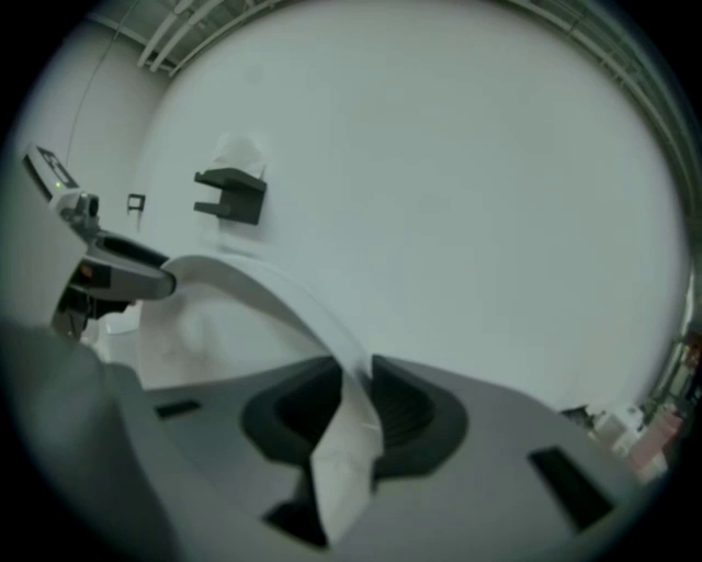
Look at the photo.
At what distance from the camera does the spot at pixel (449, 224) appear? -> The camera is 26 centimetres from the spot at pixel (449, 224).
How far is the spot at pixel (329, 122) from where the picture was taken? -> 27 centimetres from the camera.
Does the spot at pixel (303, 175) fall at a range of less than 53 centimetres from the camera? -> yep
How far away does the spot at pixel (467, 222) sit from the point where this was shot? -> That's 25 centimetres.
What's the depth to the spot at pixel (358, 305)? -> About 31 centimetres.
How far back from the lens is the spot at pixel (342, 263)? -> About 30 centimetres.
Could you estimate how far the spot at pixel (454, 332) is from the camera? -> Maybe 28 centimetres.
